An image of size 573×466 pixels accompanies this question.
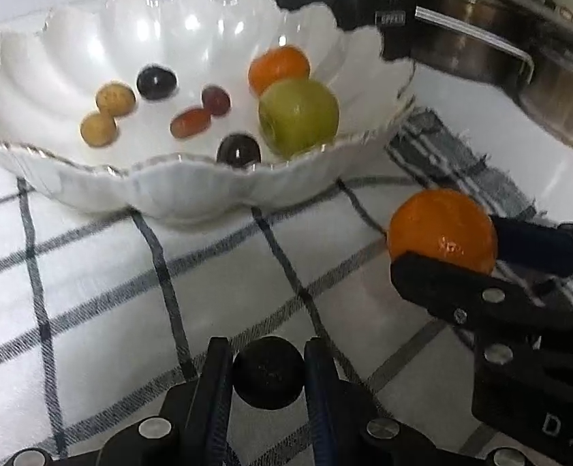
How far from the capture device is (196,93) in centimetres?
30.5

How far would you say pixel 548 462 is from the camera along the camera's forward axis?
141 mm

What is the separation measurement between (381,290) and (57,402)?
0.512 ft

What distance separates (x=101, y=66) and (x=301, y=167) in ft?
0.769

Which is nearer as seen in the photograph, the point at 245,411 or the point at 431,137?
the point at 245,411

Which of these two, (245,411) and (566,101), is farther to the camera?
(566,101)

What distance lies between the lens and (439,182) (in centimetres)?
27.6

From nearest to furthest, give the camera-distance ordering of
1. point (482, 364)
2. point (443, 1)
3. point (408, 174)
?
point (482, 364), point (408, 174), point (443, 1)

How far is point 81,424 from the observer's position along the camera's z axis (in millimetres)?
136

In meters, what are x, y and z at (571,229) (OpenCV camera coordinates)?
(0.112, -0.002, 0.137)

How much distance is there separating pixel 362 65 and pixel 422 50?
209 mm

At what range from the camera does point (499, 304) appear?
0.105 m

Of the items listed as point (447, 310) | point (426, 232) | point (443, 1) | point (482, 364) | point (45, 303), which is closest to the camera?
point (482, 364)

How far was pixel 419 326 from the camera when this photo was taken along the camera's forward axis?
0.190m

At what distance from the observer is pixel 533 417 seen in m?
0.072

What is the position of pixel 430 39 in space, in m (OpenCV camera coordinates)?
(0.167, -0.222, 0.424)

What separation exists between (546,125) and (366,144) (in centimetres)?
32.6

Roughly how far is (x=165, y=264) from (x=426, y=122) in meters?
0.246

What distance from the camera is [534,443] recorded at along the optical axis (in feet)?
0.238

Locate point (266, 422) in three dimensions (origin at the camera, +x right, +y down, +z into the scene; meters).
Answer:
(-0.007, 0.073, 0.149)

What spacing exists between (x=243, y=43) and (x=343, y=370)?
0.285 meters

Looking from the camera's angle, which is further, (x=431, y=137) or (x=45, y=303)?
(x=431, y=137)

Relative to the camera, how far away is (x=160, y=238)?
0.687 ft
